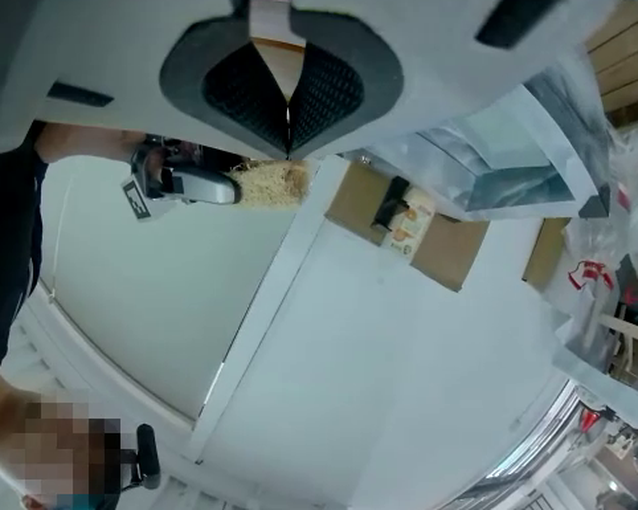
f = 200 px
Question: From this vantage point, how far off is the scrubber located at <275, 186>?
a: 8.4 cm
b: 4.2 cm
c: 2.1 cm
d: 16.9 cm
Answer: d

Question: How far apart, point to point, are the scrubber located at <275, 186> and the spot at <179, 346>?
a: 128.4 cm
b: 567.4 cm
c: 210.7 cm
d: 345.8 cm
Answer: a

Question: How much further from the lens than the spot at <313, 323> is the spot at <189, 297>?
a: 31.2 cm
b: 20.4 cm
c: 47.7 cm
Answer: b

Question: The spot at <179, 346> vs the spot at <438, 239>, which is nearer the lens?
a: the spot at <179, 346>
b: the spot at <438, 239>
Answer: b

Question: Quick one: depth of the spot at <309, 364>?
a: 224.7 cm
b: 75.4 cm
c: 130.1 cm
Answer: b

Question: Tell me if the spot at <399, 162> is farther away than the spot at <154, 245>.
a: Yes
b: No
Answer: b

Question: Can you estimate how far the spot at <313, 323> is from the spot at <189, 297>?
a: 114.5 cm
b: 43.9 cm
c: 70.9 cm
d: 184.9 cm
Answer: c

